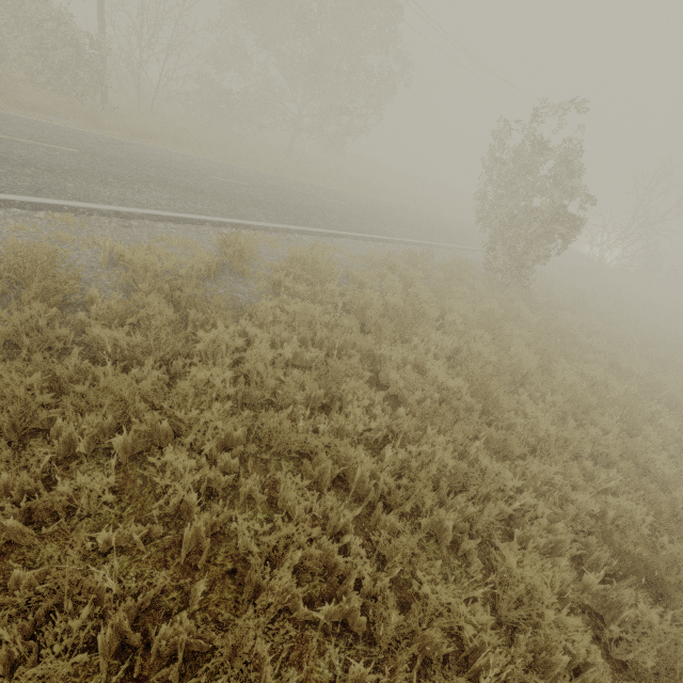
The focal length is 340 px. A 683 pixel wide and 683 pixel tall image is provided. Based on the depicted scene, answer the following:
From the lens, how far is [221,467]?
3.31 meters

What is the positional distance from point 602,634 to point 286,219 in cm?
1064

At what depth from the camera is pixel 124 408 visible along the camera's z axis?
3242 millimetres

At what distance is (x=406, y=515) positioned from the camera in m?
3.72

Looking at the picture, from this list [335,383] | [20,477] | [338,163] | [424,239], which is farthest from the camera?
[338,163]

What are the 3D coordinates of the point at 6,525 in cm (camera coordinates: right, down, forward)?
(-220, 121, 225)

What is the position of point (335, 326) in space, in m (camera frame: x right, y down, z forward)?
(-0.11, -0.29, 6.36)

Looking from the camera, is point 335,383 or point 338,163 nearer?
point 335,383

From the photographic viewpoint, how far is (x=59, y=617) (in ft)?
6.82

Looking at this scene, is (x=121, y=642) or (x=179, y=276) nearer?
(x=121, y=642)

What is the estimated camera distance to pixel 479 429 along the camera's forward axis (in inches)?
204

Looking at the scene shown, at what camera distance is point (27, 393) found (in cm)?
296

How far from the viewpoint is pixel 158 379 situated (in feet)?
13.1

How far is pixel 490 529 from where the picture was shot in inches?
146

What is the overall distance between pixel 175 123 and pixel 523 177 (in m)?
17.1

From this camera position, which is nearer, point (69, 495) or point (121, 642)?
point (121, 642)

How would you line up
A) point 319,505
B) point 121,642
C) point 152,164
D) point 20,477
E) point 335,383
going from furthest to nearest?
1. point 152,164
2. point 335,383
3. point 319,505
4. point 20,477
5. point 121,642

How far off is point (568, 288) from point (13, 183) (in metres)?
19.7

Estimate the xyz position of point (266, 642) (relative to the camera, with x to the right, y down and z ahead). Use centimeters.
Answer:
(-50, 200, 227)

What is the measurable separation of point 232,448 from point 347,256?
7412 mm

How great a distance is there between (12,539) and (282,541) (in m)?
1.92
